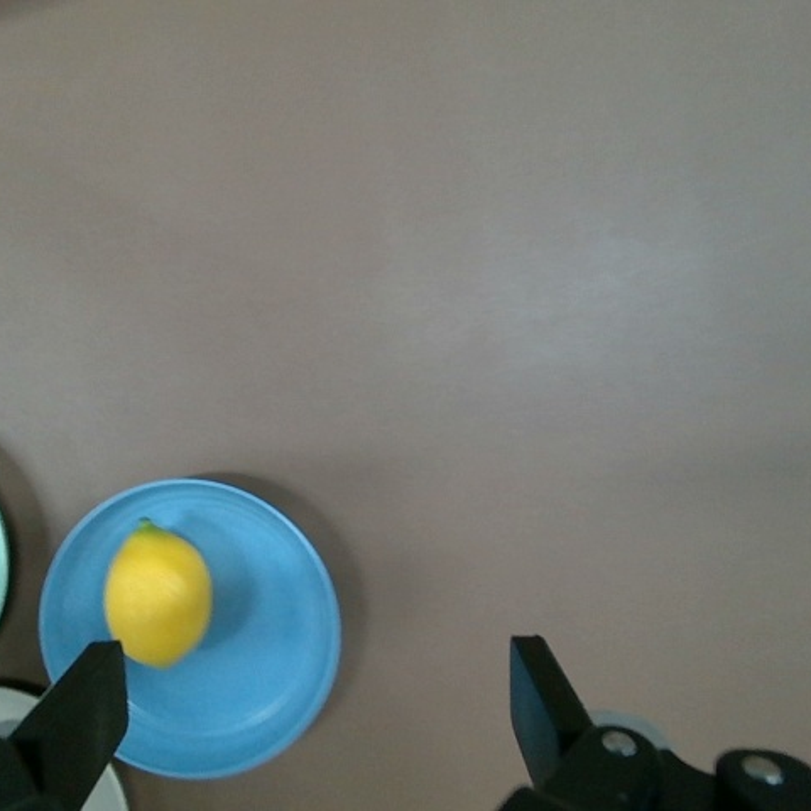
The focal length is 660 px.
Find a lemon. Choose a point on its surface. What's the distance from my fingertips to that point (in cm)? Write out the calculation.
Where the fingertips would meet: at (320, 646), depth ≈ 16.4 cm
Lemon: at (159, 592), depth ≈ 39.3 cm
Ahead = object depth − fingertip depth = 39.3 − 16.4 = 22.9 cm
Right of the fingertips ≈ -11.2 cm
Down from the fingertips ≈ 5.1 cm
Distance = √(ahead² + right² + down²) = √(22.9² + (-11.2)² + 5.1²) = 26.0 cm
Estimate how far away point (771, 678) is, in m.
0.43
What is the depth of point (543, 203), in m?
0.43
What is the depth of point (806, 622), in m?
0.43
